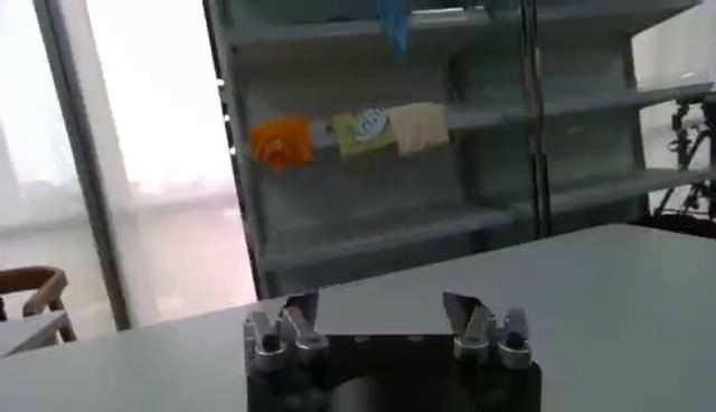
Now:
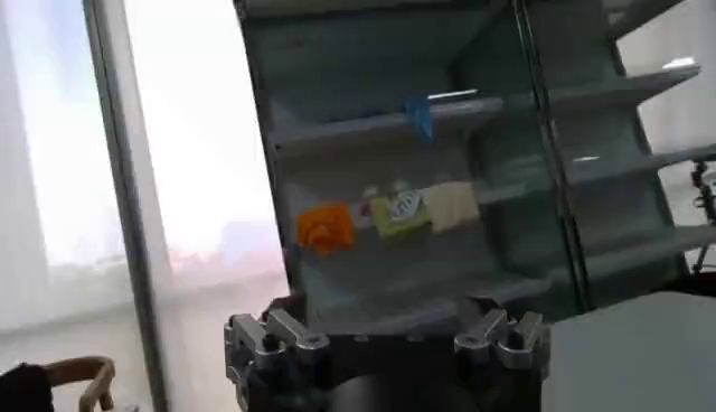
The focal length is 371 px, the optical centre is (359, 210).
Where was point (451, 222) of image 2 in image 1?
[418, 145]
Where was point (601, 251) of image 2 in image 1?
[568, 187]
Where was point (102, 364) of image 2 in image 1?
[50, 274]
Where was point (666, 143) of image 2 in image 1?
[653, 80]
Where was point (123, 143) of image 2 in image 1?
[62, 38]
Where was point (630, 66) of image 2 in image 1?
out of view
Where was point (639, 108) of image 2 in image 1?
[632, 39]
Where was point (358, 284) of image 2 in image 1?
[322, 208]
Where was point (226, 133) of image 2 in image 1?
[183, 35]
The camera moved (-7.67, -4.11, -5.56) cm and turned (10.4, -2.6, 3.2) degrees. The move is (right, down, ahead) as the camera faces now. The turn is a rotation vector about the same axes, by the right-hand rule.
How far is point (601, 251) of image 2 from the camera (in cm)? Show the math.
Same point in image 1: (568, 187)
Lens distortion: small
Without the rotation = (568, 187) rotated by (-10.4, 2.6, -3.2) degrees = (592, 242)
Disparity in x = 592 - 601 = -9 px, too small to triangulate
Estimated depth: about 161.8 cm
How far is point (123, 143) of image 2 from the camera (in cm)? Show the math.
Same point in image 1: (62, 38)
Lens distortion: small
Without the rotation = (62, 38) rotated by (-10.4, 2.6, -3.2) degrees = (98, 133)
Disparity in x = 98 - 123 = -25 px
Pixels from centre = 98 - 359 = -261 px
Depth = (focal length * move right - pixels from centre * move ahead) / disparity = (371 * (-7.67) - (-261) * (-5.56)) / (-25) = (-2845.57 - 1451.16) / (-25) = -4296.73 / (-25) = 171.9 cm
